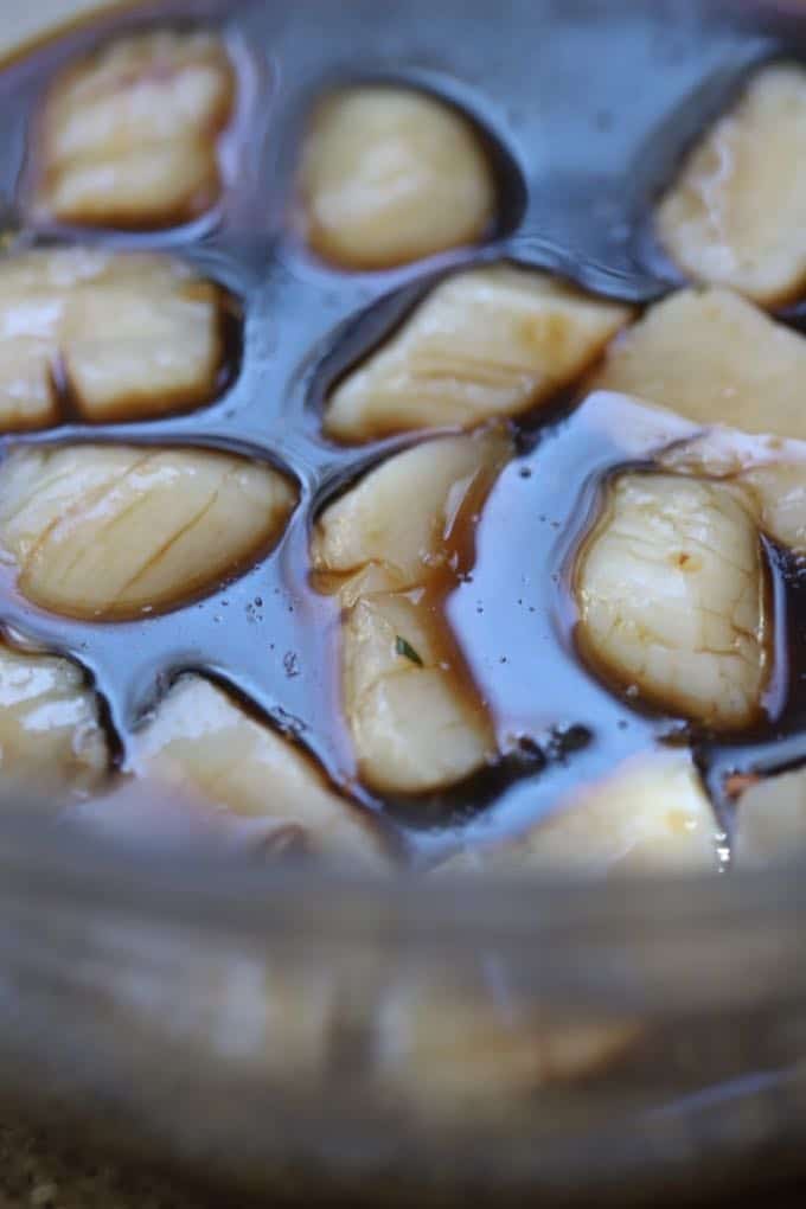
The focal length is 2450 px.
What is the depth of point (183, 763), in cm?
29.2
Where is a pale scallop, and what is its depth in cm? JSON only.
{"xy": [405, 611], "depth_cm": 30.6}
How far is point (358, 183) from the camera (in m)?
0.36
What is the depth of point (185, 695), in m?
0.30
